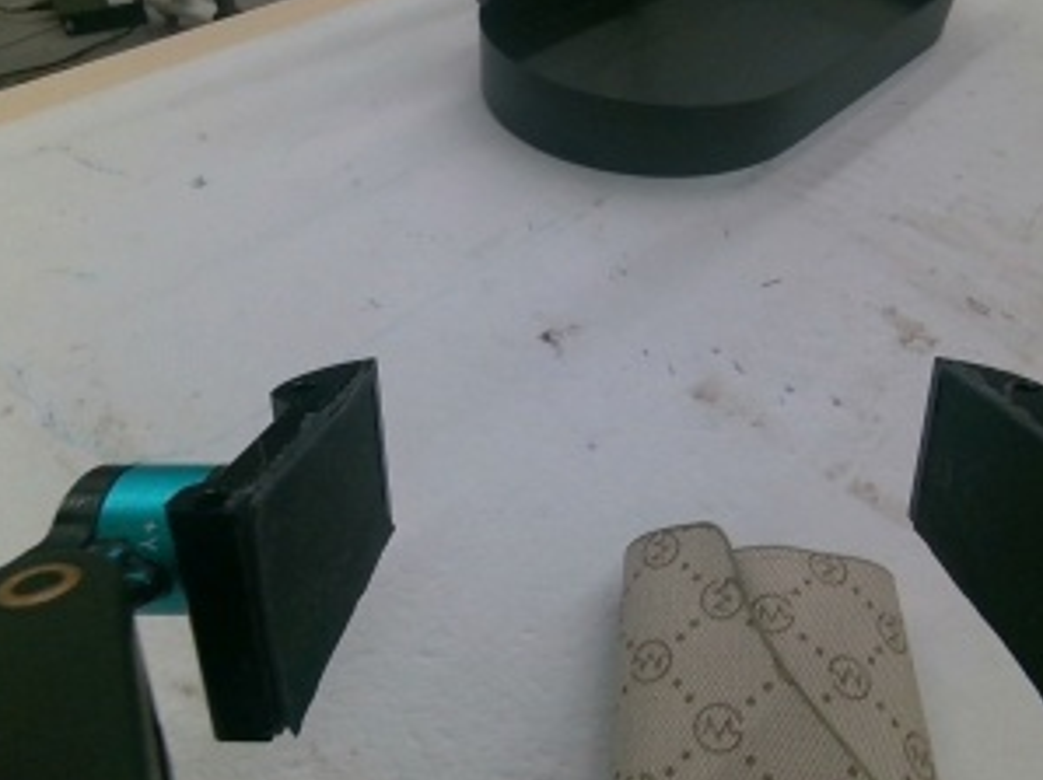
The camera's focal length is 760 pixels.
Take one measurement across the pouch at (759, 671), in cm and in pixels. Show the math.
Physical size ≈ 5.7 cm
Edge pixels: (617, 671), (911, 671)
Apparent size = 911 − 617 = 294 px
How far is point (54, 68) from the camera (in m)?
1.552
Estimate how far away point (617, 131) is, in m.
0.286
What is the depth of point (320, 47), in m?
0.363
